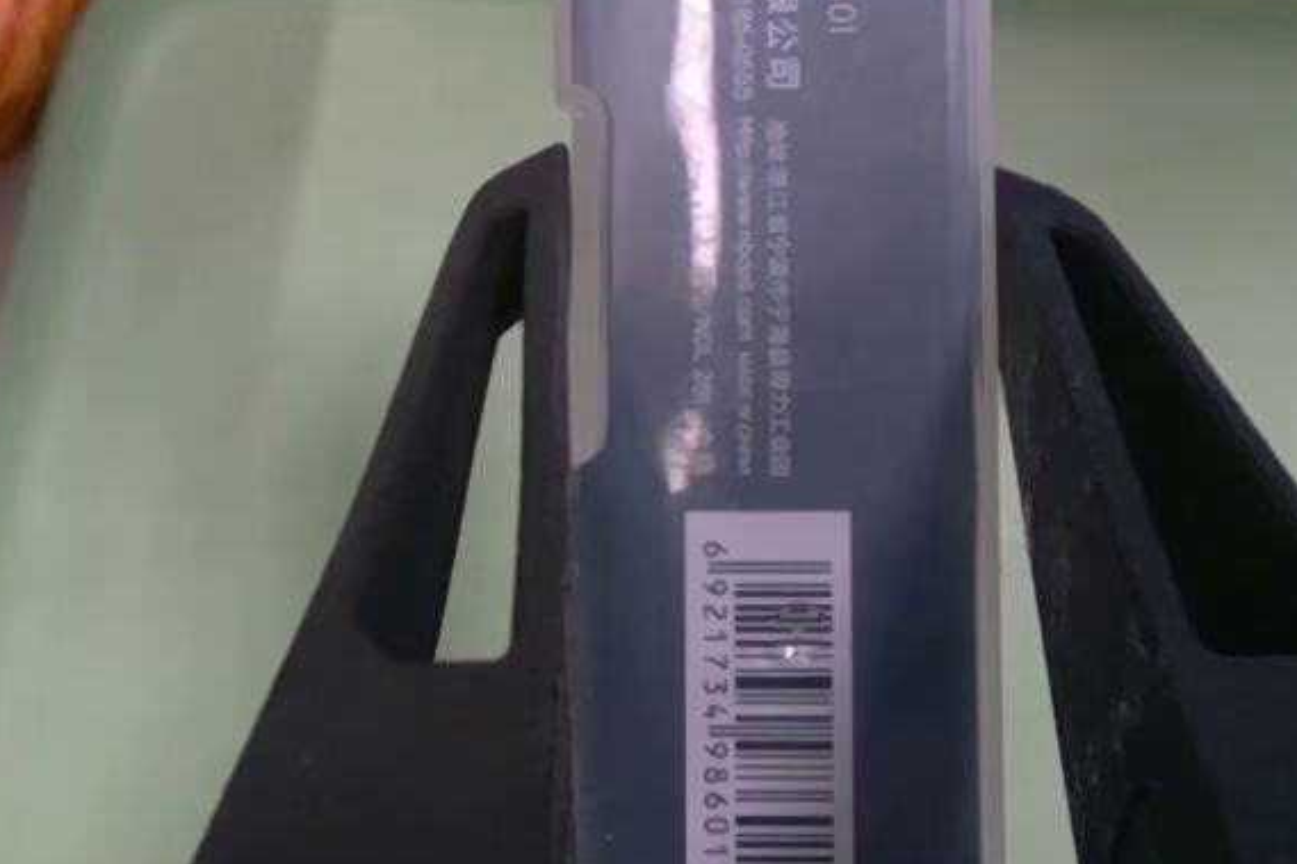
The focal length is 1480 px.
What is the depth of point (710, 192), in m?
0.15
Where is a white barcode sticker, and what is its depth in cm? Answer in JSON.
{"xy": [767, 678], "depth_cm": 14.6}
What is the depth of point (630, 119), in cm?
15.4
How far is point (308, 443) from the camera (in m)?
0.24
